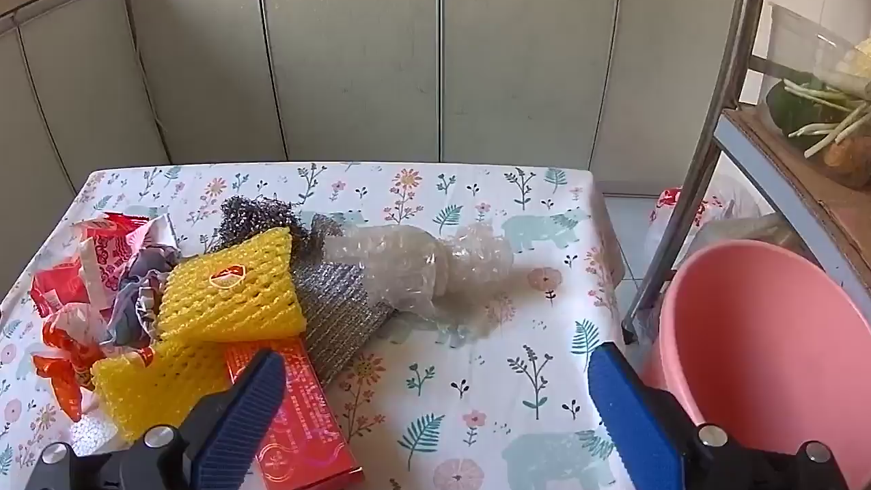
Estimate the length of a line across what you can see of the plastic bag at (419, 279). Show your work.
True size ~ 4.8 cm
Opposite edges: (418, 228), (420, 315)
Apparent size = sqrt((420 - 418)**2 + (315 - 228)**2) = 87 px
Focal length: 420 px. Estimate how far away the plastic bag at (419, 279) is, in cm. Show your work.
Depth = focal length * true size / apparent size = 420 * 4.8 / 87 = 23.2 cm
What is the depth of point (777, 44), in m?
0.329
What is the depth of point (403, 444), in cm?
18.6
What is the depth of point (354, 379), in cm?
21.5
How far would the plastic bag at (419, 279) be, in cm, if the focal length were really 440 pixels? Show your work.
Depth = focal length * true size / apparent size = 440 * 4.8 / 87 = 24.3 cm
